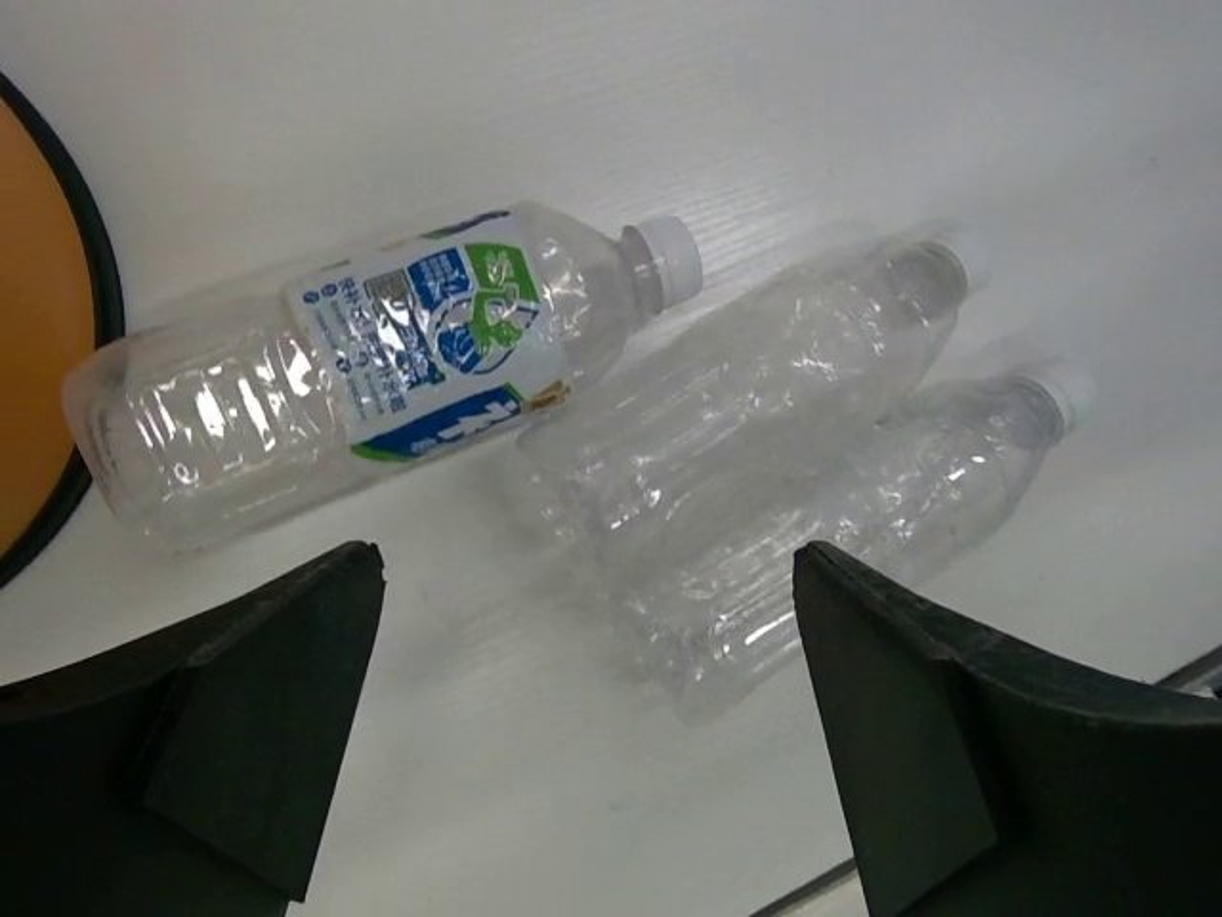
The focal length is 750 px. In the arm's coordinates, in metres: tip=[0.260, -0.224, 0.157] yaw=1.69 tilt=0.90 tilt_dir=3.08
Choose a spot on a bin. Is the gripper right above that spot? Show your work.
Bin: pixel (39, 323)
Spot straight below the gripper: (518, 509)
Gap right in the image ≈ -0.152 m
Gap up in the image ≈ 0.061 m
Image right, in the arm's axes = (cos(yaw), sin(yaw)) = (cos(1.69), sin(1.69)) = (-0.119, 0.993)
Image up, in the arm's axes = (-sin(yaw), cos(yaw)) = (-0.993, -0.119)
Move = gap right × image right + gap up × image up = -0.152 × (-0.119, 0.993) + 0.061 × (-0.993, -0.119) = (-0.042, -0.158) m
New position = tip + move = (0.260, -0.224) + (-0.042, -0.158) = (0.218, -0.382) m
Distance to move = √((-0.042)² + (-0.158)²) = 0.163 m
Lined up (within 0.02 m)? 0.163 ≥ 0.02, so no
